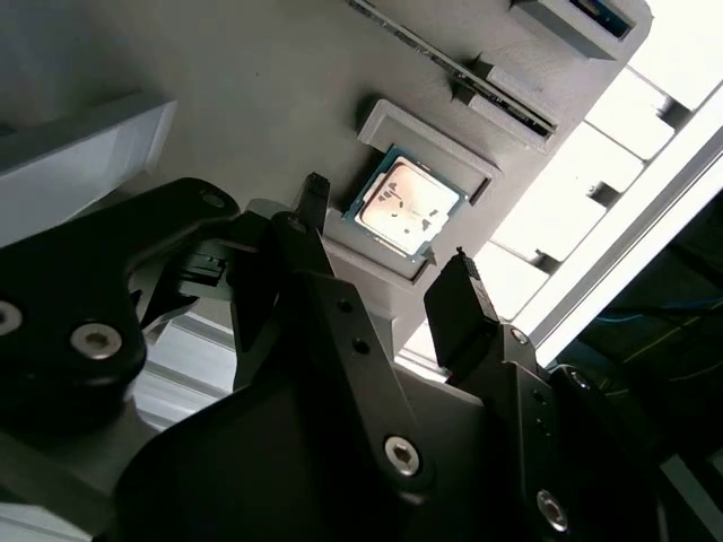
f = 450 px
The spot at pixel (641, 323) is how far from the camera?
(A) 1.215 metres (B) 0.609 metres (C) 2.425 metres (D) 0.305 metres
A
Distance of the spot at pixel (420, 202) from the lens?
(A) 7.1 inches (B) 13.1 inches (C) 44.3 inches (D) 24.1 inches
A
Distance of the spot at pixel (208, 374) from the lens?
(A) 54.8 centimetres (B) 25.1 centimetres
B
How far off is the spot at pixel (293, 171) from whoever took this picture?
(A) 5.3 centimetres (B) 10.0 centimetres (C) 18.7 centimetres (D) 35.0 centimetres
C
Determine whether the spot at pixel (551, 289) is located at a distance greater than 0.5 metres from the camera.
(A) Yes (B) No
B
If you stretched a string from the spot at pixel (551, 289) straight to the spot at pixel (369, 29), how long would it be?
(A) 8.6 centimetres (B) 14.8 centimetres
B
